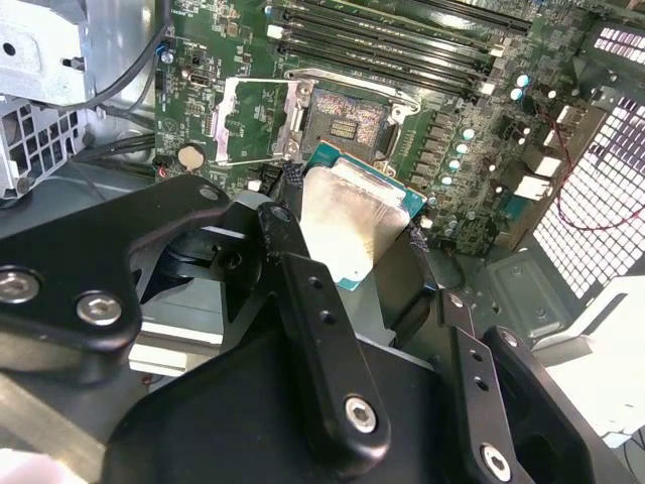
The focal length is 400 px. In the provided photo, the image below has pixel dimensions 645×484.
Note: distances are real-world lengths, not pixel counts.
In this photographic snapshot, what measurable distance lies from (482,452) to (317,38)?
26.8 centimetres

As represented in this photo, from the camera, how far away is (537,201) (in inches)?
12.43

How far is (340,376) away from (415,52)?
264 millimetres

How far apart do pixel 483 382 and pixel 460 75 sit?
0.833 feet

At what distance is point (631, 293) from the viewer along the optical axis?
221mm

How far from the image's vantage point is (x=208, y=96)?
29.6cm

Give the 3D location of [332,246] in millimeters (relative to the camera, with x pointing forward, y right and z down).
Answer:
(148, 4, 2)

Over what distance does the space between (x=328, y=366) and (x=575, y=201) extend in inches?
10.90

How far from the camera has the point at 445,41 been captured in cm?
26.8

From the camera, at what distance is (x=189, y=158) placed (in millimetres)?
319

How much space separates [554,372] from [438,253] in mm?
146

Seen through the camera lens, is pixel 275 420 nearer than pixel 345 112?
Yes

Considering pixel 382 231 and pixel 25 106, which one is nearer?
pixel 382 231

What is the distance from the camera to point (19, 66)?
20.8 cm

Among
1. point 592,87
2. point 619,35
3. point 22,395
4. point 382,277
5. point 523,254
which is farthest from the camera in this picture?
point 523,254

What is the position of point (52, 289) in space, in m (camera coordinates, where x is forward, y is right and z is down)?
(0.061, -0.041, 0.008)

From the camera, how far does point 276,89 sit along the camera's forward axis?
0.292 metres

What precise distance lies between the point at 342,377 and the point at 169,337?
0.620ft

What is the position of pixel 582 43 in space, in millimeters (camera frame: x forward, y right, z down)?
(268, 177, -133)

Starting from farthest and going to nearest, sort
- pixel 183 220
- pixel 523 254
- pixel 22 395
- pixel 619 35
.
pixel 523 254
pixel 619 35
pixel 183 220
pixel 22 395

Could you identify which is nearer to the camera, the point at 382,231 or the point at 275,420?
the point at 275,420

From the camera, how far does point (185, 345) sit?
232mm

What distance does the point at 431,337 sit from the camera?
3.91 inches
